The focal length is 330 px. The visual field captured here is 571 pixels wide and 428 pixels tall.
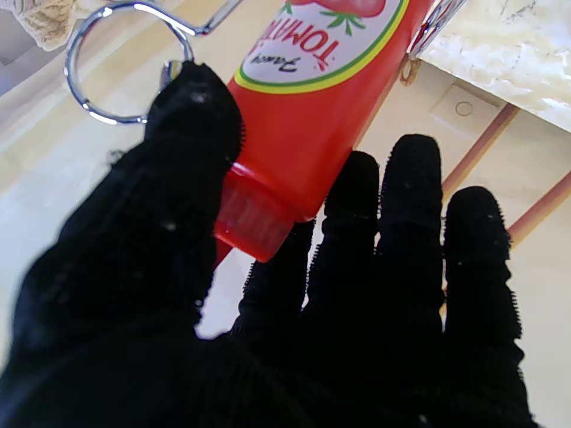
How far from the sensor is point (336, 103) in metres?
0.111

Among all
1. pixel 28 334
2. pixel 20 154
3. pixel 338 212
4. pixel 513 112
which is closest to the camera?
pixel 28 334

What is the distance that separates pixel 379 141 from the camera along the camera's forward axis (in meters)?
0.285

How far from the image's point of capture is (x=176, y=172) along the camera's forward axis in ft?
0.228

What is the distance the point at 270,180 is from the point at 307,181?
0.012 meters

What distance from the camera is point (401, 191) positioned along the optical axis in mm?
112

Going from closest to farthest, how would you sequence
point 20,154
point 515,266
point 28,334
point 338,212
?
point 28,334 < point 338,212 < point 515,266 < point 20,154

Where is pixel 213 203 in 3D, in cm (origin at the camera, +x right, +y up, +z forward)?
(-1.6, 0.2, 7.4)

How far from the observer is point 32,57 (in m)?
0.345

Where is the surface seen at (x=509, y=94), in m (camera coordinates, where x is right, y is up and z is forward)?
(0.164, 0.088, 0.225)

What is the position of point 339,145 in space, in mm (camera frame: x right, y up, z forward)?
(19, 24, 113)

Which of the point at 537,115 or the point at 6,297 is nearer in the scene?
the point at 537,115

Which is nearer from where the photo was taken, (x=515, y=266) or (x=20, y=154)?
(x=515, y=266)

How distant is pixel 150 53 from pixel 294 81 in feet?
0.891

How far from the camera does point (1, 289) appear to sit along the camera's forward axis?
260mm

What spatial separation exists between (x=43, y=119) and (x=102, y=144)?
0.069 m

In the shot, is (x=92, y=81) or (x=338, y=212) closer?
(x=338, y=212)

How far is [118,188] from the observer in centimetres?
6.5

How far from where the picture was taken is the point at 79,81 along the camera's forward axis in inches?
12.64

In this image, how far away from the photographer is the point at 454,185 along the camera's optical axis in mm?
247

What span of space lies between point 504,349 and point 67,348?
117mm

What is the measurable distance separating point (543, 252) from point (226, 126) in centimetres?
23.6
